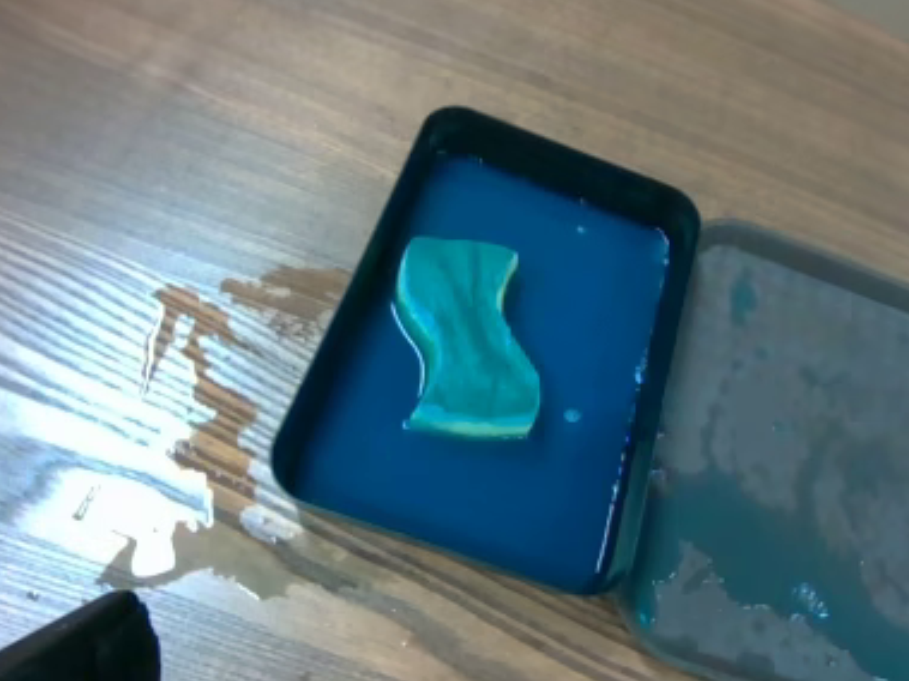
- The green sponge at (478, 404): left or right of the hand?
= left
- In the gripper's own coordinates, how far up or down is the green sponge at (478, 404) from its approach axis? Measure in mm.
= down by 134
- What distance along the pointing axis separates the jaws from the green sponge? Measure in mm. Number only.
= 292
